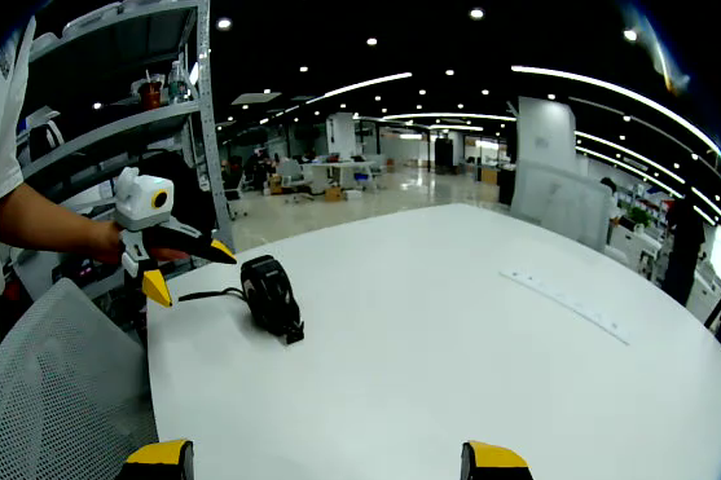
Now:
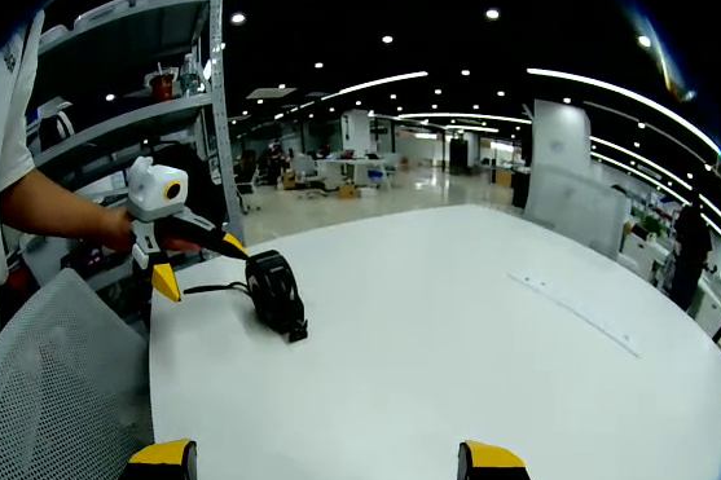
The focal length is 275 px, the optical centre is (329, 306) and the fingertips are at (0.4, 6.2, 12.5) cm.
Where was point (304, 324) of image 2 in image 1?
[300, 326]
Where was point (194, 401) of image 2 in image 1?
[195, 406]
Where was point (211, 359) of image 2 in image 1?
[208, 364]
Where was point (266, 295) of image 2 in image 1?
[262, 299]
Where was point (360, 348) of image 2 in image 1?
[356, 347]
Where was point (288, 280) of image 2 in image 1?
[283, 283]
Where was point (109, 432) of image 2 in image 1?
[112, 440]
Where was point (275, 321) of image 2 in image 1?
[271, 324]
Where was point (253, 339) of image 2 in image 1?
[249, 343]
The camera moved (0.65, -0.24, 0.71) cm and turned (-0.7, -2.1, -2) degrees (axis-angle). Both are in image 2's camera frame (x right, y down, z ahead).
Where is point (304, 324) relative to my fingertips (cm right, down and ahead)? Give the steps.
In image 1: (300, 326)
Lens distortion: small
With the camera's turn undone = (300, 326) rotated by (0.7, 2.1, 2) degrees = (310, 322)
Disparity in x = 310 - 304 = 6 px, too small to triangulate
Depth ≈ 33.5 cm
Right of the camera = (x - centre x) * depth / focal length = (304 - 329) * 33.5 / 275 = -3.0 cm
Down from the camera = (y - centre y) * depth / focal length = (324 - 306) * 33.5 / 275 = 2.2 cm
Offset = (right, down, depth) - fingertips = (-3.0, 2.2, 33.5) - (0.4, 6.2, 12.5) = (-3.4, -4.0, 21.0) cm
Would the fingertips close on that exact spot? no
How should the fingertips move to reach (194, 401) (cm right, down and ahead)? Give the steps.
In image 1: (195, 406)
Lens distortion: large, but it mostly cancels out here
With the camera's turn undone = (195, 406) rotated by (0.7, 2.1, 2) degrees = (205, 396)
Disparity in x = 205 - 194 = 11 px
Pixels from centre = 205 - 329 = -124 px
Depth = (focal length * move right - pixels from centre * move ahead) / disparity = (275 * 0.65 - (-124) * 0.71) / 11 = (178.75 - (-88.04)) / 11 = 266.79 / 11 = 24.3 cm
Right of the camera ≈ -13.7 cm
Down from the camera ≈ 9.7 cm
Offset = (right, down, depth) - fingertips = (-13.7, 9.7, 24.3) - (0.4, 6.2, 12.5) = (-14.1, 3.5, 11.8) cm
Would the fingertips close on that exact spot? no
